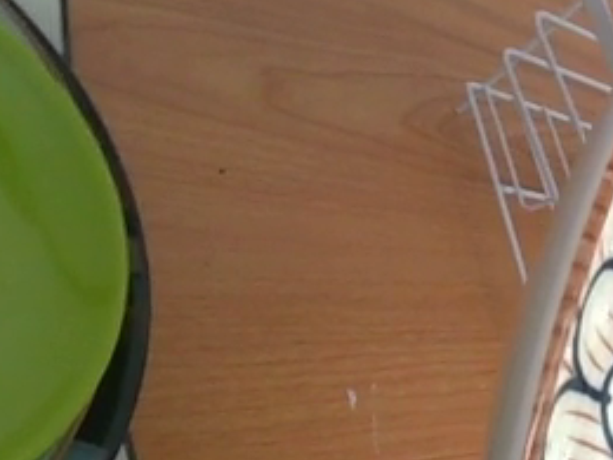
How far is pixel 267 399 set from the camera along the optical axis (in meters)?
0.339

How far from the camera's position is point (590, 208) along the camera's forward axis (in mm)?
90

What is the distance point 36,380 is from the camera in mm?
241

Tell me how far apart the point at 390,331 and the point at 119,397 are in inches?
6.48

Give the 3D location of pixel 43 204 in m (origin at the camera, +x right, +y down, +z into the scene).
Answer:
(-0.071, -0.007, 0.270)

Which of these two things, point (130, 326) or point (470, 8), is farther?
point (470, 8)

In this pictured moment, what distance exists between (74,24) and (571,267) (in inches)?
11.97

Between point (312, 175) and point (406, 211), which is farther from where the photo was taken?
point (406, 211)

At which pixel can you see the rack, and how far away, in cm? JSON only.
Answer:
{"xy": [531, 123], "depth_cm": 51.4}

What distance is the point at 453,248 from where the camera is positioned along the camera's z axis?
45.4cm

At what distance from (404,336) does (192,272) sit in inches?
4.19

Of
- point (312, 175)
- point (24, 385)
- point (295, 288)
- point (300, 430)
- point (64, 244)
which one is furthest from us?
point (312, 175)

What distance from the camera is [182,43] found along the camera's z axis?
1.288 feet

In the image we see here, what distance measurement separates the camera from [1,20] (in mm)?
279

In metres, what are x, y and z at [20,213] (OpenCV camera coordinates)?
(-0.077, -0.004, 0.268)

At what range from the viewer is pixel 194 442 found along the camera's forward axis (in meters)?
0.312

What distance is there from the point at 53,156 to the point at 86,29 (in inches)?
4.09

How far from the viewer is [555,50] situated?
63.3cm
